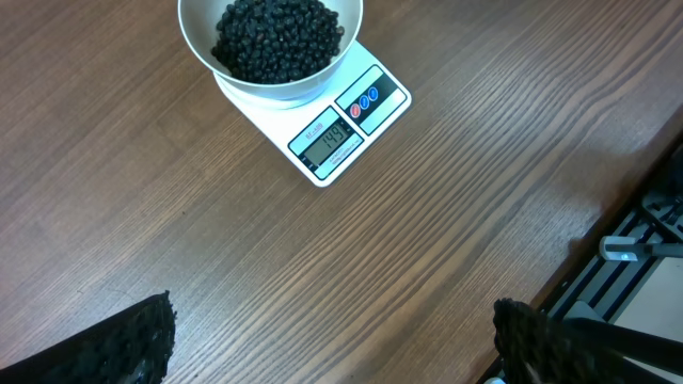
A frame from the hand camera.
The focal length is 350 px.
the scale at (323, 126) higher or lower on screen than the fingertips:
Higher.
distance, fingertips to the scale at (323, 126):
30.5 cm.
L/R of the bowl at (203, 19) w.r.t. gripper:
Left.
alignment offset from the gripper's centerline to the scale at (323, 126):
Left 2.1 cm, down 3.0 cm.
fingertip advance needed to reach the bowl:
31.4 cm.
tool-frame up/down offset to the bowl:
Up 7.7 cm.
